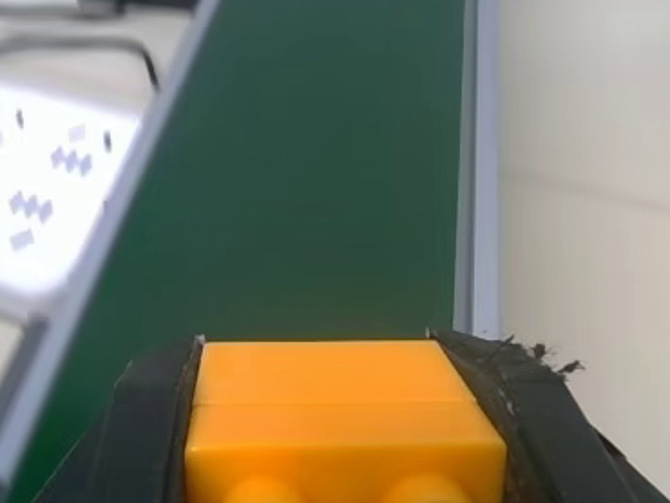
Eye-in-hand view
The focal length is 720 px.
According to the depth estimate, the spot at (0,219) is 24.1 cm from the camera.
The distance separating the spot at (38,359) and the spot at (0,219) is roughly 11.4 cm.
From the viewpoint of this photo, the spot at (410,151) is 19.0 cm away.
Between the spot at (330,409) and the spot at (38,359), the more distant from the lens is the spot at (38,359).
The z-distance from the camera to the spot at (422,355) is 9.4 cm.
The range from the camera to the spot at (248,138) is 19.5 cm.
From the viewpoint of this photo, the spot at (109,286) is 15.9 cm away.
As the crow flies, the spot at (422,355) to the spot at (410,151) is 10.4 cm.
